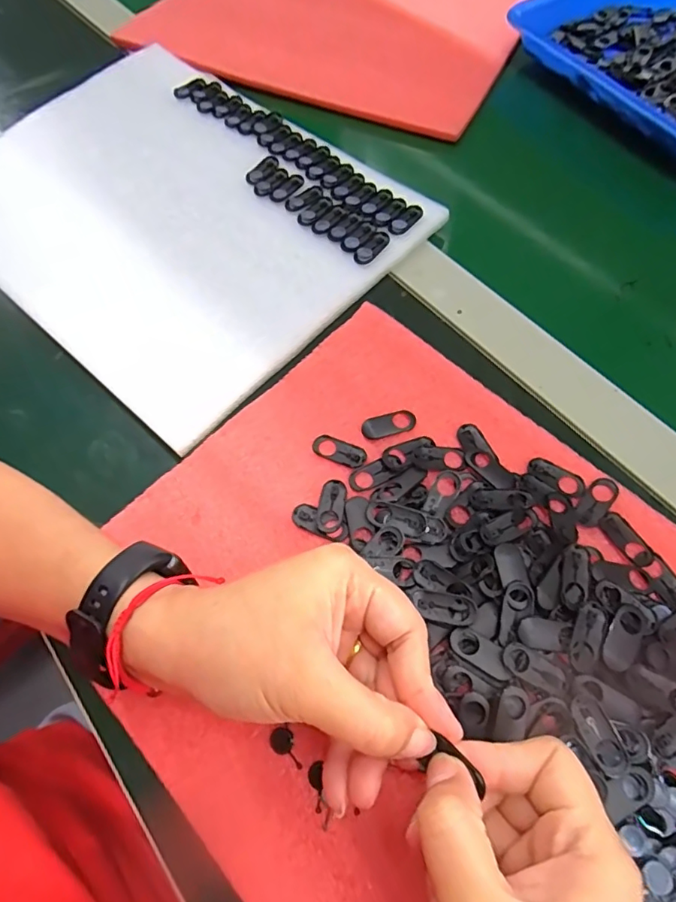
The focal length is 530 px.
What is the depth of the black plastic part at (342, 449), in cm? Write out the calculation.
Edges: (313, 442), (365, 461)
Real size ≈ 3.2 cm
Apparent size = √((365 - 313)² + (461 - 442)²) = 55 px
Distance = focal length · real size / apparent size = 530 · 3.2 / 55 = 30.8 cm
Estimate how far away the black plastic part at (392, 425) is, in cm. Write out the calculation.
Edges: (361, 432), (415, 417)
Real size ≈ 3.3 cm
Apparent size = √((415 - 361)² + (432 - 417)²) = 56 px
Distance = focal length · real size / apparent size = 530 · 3.3 / 56 = 31.2 cm
